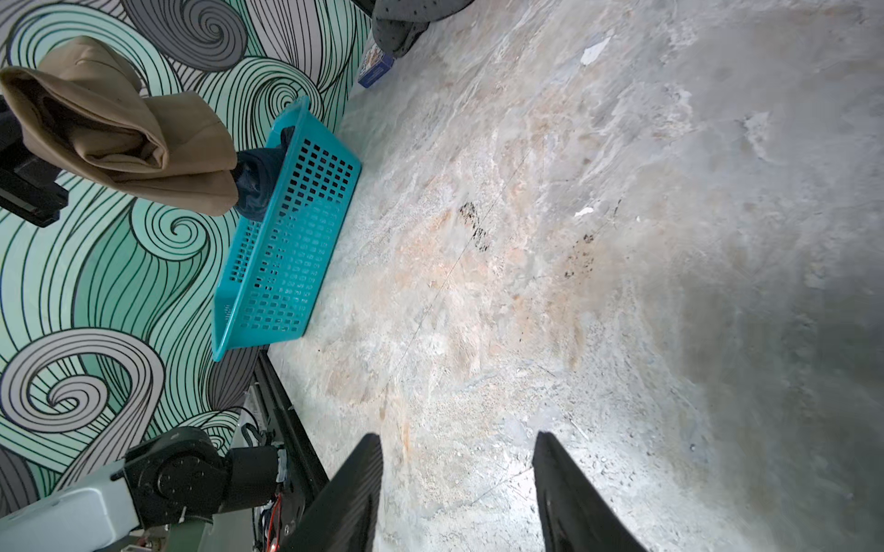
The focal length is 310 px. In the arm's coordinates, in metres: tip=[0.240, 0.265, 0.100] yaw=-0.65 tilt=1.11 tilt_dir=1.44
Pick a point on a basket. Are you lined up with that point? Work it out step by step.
Basket: pixel (282, 267)
Where the gripper would land if lowered vertically: (583, 442)
Gap right in the picture ≈ -0.356 m
Gap up in the picture ≈ 0.187 m
Picture right, in the arm's axes = (cos(yaw), sin(yaw)) = (cos(-0.65), sin(-0.65)) = (0.796, -0.605)
Picture up, in the arm's axes = (-sin(yaw), cos(yaw)) = (0.605, 0.796)
Move = gap right * picture right + gap up * picture up = -0.356 * (0.796, -0.605) + 0.187 * (0.605, 0.796) = (-0.170, 0.364) m
New position = tip + move = (0.240, 0.265) + (-0.170, 0.364) = (0.070, 0.629) m
Length of the move = sqrt((-0.170)^2 + 0.364^2) = 0.402 m
Lined up (within 0.02 m)? 0.402 >= 0.02, so no
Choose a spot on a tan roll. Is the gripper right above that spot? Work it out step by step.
Tan roll: pixel (144, 144)
Where the gripper would land if lowered vertically: (583, 442)
Gap right in the picture ≈ -0.288 m
Gap up in the picture ≈ 0.231 m
Picture right, in the arm's axes = (cos(yaw), sin(yaw)) = (cos(-0.65), sin(-0.65)) = (0.796, -0.605)
Picture up, in the arm's axes = (-sin(yaw), cos(yaw)) = (0.605, 0.796)
Move = gap right * picture right + gap up * picture up = -0.288 * (0.796, -0.605) + 0.231 * (0.605, 0.796) = (-0.089, 0.358) m
New position = tip + move = (0.240, 0.265) + (-0.089, 0.358) = (0.151, 0.623) m
Length of the move = sqrt((-0.089)^2 + 0.358^2) = 0.369 m
Lined up (within 0.02 m)? 0.369 >= 0.02, so no
